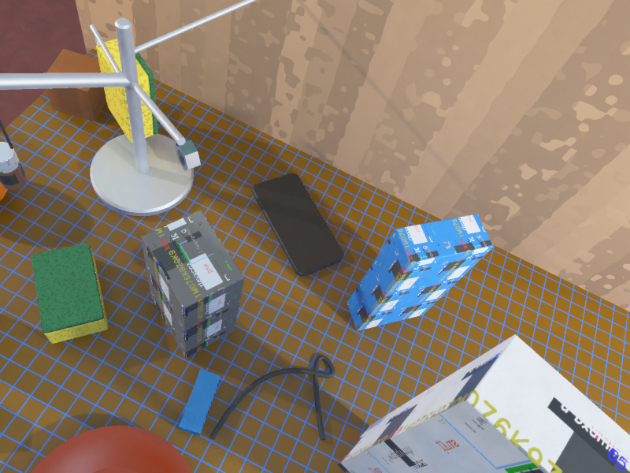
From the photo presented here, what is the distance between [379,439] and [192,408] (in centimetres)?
20.9

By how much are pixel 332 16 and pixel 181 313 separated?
13.81 inches

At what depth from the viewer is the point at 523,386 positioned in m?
0.313

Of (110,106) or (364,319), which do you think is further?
(110,106)

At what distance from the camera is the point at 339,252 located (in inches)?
27.30

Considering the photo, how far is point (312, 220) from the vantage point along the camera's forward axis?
709 millimetres

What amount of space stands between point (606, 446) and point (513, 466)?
5.3 centimetres

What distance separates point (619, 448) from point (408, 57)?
42.3 centimetres

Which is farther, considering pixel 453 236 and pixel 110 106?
pixel 110 106

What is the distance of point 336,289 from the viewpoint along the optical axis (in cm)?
67.6

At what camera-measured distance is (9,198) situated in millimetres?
649

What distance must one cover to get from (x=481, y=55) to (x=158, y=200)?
1.354ft

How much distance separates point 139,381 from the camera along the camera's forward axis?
576mm

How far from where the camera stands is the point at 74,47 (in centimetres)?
158.4

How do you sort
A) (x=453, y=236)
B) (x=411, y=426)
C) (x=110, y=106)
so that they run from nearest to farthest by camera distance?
(x=411, y=426) < (x=453, y=236) < (x=110, y=106)

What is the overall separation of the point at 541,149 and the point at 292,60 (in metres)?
0.309

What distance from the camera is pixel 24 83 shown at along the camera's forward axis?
0.479 m

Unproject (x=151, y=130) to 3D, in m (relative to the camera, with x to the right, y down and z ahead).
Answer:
(-0.210, -0.136, 0.685)

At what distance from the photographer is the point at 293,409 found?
59.4cm

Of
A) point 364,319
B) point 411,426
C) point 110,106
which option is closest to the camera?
point 411,426

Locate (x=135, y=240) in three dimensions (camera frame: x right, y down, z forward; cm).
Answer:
(-22.1, 0.5, 65.4)

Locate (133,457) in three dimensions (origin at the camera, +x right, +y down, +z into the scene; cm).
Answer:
(-18.1, 22.1, 53.2)

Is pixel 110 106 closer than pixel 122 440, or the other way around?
pixel 122 440
